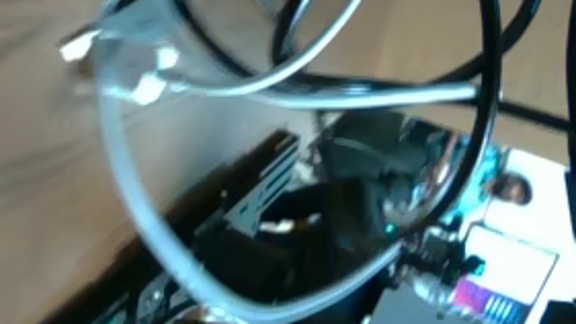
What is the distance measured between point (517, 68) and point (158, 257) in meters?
0.62

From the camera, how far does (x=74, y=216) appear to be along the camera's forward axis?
1.319ft

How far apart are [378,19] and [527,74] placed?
0.709 ft

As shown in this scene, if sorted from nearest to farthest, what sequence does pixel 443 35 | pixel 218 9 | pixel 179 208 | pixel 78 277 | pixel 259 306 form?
1. pixel 78 277
2. pixel 218 9
3. pixel 259 306
4. pixel 179 208
5. pixel 443 35

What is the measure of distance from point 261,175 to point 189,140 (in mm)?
141

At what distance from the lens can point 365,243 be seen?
52.4 centimetres

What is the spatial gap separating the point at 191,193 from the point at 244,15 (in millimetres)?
153

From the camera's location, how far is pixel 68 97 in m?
0.35

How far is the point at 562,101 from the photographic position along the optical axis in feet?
3.00

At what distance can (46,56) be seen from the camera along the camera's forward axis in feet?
1.05

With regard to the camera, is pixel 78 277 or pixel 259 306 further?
pixel 259 306

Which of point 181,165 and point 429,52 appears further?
point 429,52

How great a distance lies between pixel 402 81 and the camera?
102.4 cm

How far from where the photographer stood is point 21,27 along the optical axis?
0.29 metres

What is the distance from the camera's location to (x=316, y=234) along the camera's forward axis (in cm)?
53.4

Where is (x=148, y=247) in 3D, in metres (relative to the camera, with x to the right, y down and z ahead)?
(-0.106, 0.063, 0.504)

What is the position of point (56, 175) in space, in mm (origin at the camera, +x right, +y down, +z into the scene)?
(-130, 7, 367)

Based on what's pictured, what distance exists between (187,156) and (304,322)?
0.494 feet

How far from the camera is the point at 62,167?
0.37m

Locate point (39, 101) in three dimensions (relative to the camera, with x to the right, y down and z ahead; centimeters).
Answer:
(-12.6, -3.1, 32.9)

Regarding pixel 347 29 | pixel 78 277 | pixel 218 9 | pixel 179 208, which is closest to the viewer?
pixel 78 277

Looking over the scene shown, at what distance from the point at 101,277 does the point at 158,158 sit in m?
0.09
